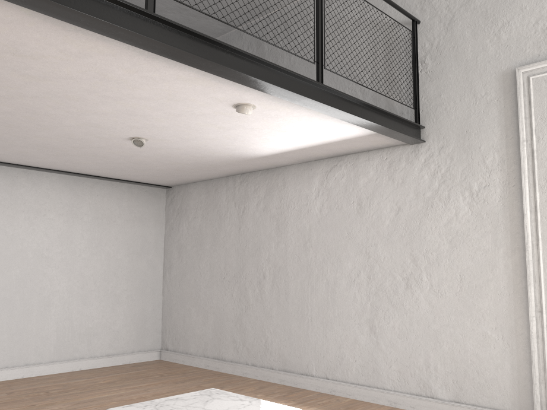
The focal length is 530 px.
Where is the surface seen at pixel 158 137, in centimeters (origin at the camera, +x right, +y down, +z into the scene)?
(-106, -62, 485)

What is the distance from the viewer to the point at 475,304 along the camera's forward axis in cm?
446

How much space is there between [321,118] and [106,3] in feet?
6.67

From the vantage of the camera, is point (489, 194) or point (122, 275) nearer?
point (489, 194)

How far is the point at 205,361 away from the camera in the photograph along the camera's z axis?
674 cm

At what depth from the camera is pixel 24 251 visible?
623 cm

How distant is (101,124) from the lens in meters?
4.43

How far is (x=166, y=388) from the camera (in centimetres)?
559

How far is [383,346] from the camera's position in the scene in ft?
16.5

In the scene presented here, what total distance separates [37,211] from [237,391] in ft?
10.6

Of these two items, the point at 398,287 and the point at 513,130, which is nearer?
the point at 513,130

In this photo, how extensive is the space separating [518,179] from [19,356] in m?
5.61

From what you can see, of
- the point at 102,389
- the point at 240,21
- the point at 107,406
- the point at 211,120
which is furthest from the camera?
the point at 240,21

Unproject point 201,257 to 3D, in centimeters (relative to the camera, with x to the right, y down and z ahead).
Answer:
(-96, 70, 705)

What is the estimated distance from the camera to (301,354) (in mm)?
5711

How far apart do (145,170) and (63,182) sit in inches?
43.8

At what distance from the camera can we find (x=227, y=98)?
3.76 m

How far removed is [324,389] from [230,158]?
263 centimetres

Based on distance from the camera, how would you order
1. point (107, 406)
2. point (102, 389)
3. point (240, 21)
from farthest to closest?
point (240, 21) → point (102, 389) → point (107, 406)

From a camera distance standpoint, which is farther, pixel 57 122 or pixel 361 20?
pixel 361 20

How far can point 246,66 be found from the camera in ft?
11.0

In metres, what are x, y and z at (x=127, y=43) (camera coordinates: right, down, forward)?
(-0.78, -0.87, 2.82)

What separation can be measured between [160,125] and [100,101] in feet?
2.27
